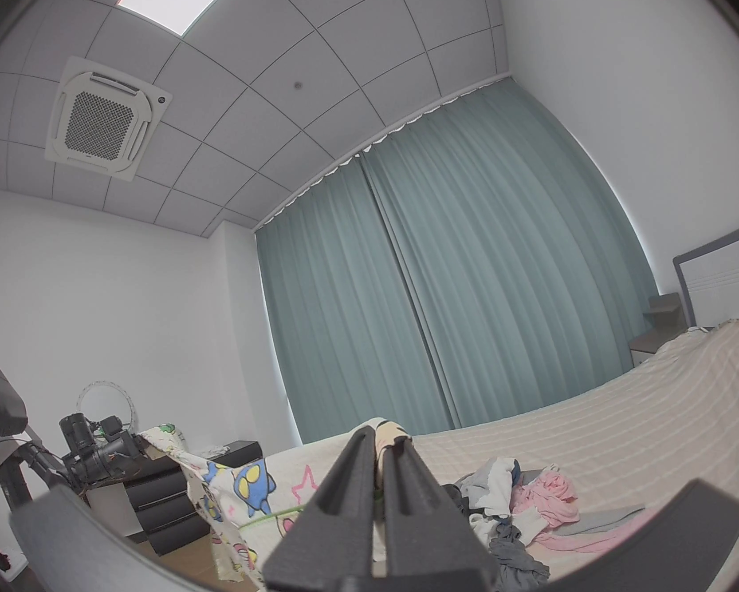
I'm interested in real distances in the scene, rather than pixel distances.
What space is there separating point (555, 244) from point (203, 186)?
3.021m

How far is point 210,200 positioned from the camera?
6.683 ft

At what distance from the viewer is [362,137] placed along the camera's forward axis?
6.545 feet

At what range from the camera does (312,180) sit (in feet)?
7.591

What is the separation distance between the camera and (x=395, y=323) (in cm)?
174.5

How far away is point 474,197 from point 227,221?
103.15 inches

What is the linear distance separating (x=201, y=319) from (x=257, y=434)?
51.45 inches

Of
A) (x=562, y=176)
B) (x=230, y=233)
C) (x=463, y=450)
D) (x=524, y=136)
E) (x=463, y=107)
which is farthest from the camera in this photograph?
(x=230, y=233)

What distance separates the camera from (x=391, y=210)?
1870 millimetres

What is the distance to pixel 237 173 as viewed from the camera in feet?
6.206

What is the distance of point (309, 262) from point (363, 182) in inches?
36.58

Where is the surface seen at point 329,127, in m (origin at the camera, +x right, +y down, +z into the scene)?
(-0.361, -1.509, 1.782)

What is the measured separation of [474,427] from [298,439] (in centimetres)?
178.8

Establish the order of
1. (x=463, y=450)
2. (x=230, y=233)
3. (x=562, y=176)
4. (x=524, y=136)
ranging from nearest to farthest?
(x=463, y=450) < (x=562, y=176) < (x=524, y=136) < (x=230, y=233)

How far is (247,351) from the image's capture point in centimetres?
204.2

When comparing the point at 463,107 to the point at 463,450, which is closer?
the point at 463,450

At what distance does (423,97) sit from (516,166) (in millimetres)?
1059

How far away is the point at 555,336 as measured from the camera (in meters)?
1.215

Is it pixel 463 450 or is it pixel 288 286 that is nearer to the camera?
pixel 463 450

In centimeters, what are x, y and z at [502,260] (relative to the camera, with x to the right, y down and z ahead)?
(90.7, -24.6, 142.8)

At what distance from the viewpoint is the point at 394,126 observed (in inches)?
75.45

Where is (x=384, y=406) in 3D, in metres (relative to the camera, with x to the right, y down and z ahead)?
(0.121, 0.881, 1.711)

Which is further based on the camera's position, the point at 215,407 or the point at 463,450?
the point at 215,407
